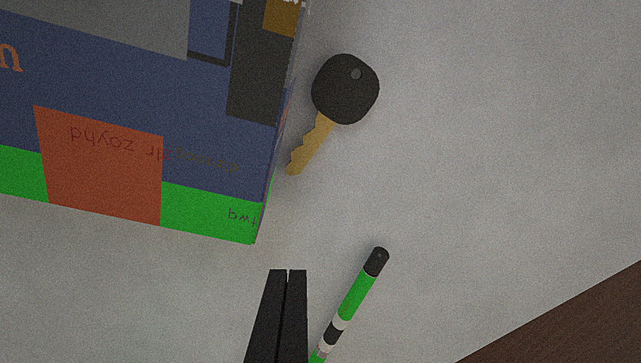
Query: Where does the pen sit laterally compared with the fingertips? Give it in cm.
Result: 2.8 cm to the right
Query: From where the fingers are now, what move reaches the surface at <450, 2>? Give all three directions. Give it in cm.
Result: 5.5 cm to the right / 9.3 cm up / 3.5 cm forward
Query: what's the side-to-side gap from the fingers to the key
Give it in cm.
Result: 1.8 cm to the right
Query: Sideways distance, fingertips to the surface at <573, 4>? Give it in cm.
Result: 9.7 cm to the right
